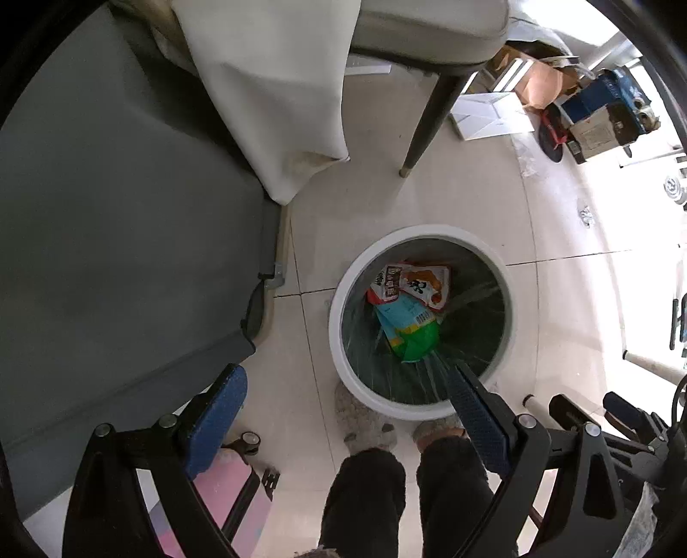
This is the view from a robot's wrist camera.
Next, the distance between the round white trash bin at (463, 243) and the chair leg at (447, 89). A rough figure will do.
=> about 7 in
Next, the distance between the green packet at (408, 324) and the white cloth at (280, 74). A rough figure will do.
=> about 16 in
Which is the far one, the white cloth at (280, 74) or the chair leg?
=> the chair leg
